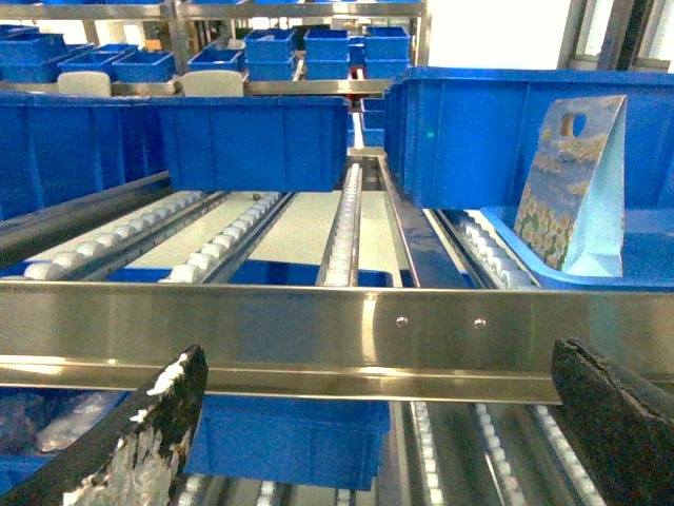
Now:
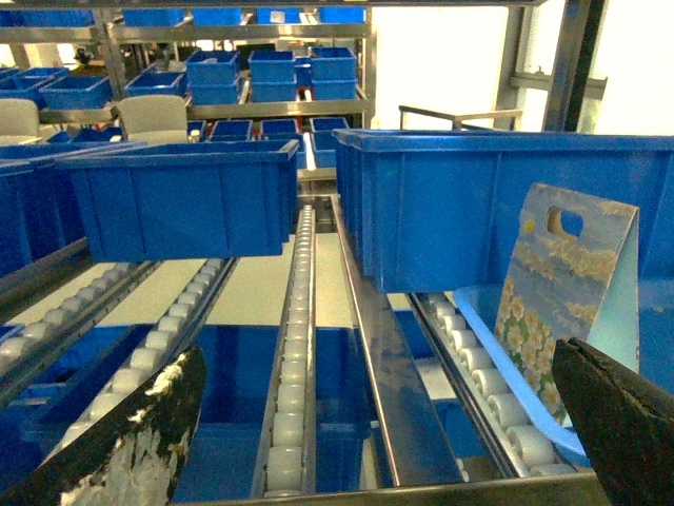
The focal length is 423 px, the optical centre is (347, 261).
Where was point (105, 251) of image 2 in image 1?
[183, 180]
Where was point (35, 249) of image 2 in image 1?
[127, 176]
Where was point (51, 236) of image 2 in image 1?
[139, 168]
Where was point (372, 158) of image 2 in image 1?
[417, 85]
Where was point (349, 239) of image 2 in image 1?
[392, 178]
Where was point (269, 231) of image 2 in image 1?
[322, 169]
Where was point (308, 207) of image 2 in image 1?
[355, 165]
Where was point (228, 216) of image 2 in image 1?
[287, 154]
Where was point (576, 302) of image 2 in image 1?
[575, 182]
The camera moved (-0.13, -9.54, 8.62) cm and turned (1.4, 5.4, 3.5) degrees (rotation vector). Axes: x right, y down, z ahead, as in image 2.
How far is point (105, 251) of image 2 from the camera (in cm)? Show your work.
Same point in image 1: (183, 180)
Lens distortion: small
Without the rotation = (183, 180) rotated by (-1.4, -5.4, -3.5) degrees = (131, 199)
Shift in y = 199 − 251 = -52 px
Pixels from centre = 199 − 261 = -62 px
Depth = (focal length × move down − pixels from centre × move ahead) ÷ shift = (423 × (-9.54) − (-62) × 8.62) ÷ (-52) = (-4035.42 − (-534.44)) ÷ (-52) = -3500.98 ÷ (-52) = 67.3 cm
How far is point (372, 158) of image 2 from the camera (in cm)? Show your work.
Same point in image 1: (417, 85)
Lens distortion: small
Without the rotation = (417, 85) rotated by (-1.4, -5.4, -3.5) degrees = (366, 96)
Shift in y = 96 − 158 = -62 px
Pixels from centre = 96 − 261 = -165 px
Depth = (focal length × move down − pixels from centre × move ahead) ÷ shift = (423 × (-9.54) − (-165) × 8.62) ÷ (-62) = (-4035.42 − (-1422.3)) ÷ (-62) = -2613.12 ÷ (-62) = 42.1 cm
